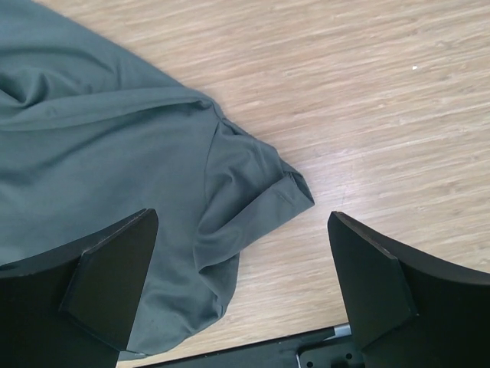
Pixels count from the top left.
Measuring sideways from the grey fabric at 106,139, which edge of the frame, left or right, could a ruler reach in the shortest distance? left
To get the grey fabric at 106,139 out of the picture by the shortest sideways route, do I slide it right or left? left
